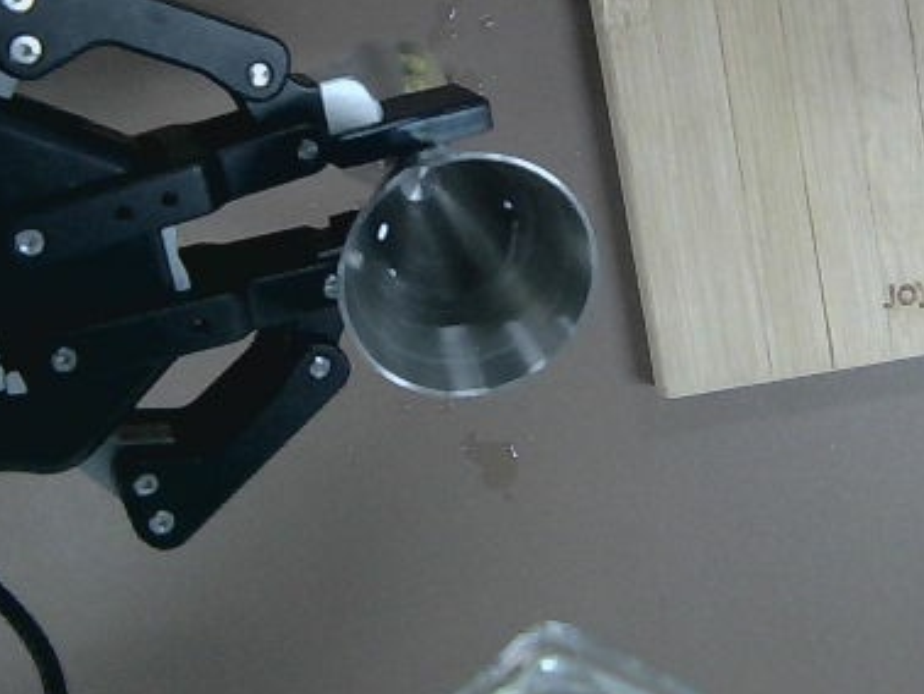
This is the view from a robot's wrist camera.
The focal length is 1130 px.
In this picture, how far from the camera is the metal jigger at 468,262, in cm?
22.5 cm

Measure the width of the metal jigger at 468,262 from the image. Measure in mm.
47 mm

